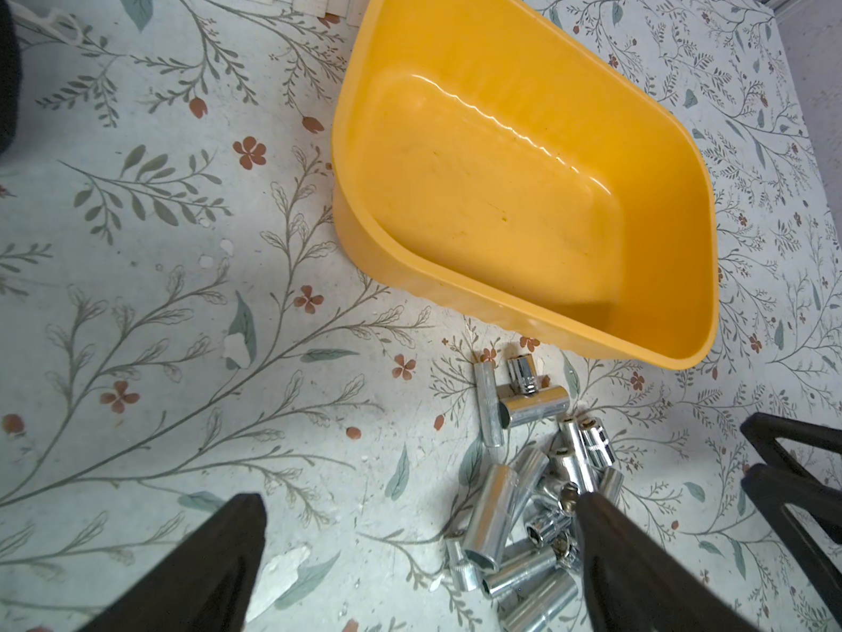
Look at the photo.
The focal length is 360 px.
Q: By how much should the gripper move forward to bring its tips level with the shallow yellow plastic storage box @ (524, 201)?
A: 19.5 centimeters
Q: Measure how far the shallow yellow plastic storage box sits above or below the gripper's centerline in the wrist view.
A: 3.7 centimeters up
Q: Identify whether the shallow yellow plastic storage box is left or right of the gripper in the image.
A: Right
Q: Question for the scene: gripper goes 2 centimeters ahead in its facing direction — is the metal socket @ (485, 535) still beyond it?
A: Yes
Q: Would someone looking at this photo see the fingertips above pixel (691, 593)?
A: Yes
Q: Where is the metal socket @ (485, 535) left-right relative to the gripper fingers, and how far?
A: 2.8 centimeters to the right
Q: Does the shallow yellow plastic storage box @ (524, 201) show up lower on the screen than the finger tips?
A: No
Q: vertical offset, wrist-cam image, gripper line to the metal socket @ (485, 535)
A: 9.0 centimeters down
